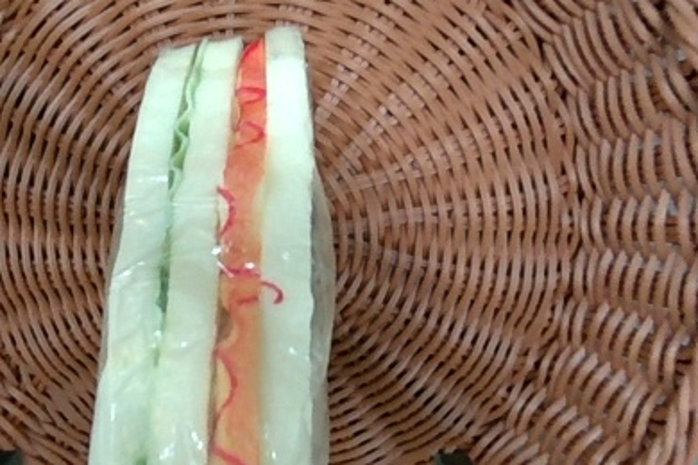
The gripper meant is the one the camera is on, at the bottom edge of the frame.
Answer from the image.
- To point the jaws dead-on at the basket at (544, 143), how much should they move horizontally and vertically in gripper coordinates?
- 99 mm right, 73 mm up
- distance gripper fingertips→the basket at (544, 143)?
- ~147 mm
